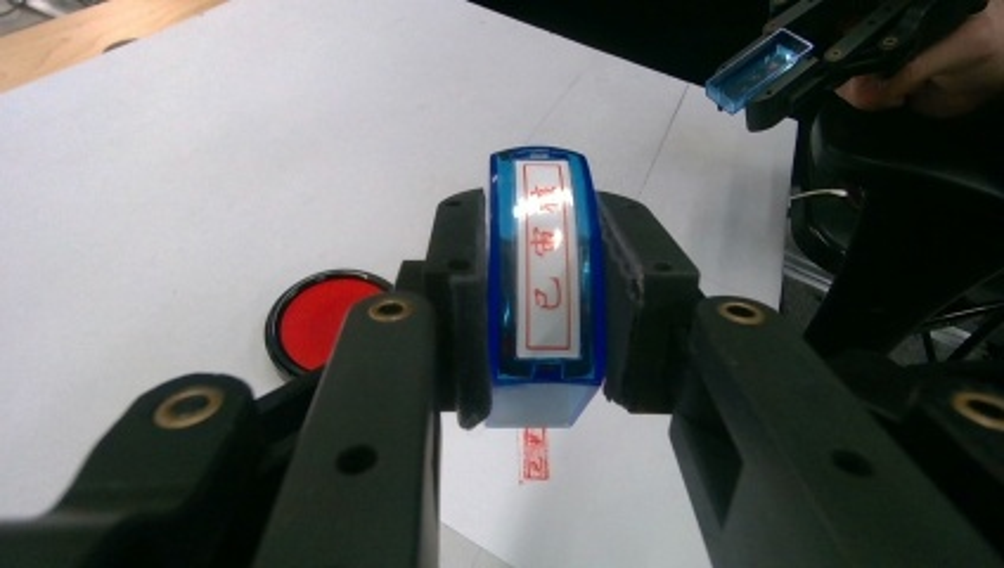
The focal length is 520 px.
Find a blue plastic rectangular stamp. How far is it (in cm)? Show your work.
Position in the image: (545, 242)
Edge pixels: (488, 285), (602, 287)
Size in the image = sqrt((602 - 488)**2 + (287 - 285)**2) = 114 px
Physical size ~ 1.9 cm
Depth = focal length * physical size / size in the image = 520 * 1.9 / 114 = 8.7 cm
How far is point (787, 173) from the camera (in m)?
0.421
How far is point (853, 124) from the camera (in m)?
0.325
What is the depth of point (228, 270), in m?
0.269
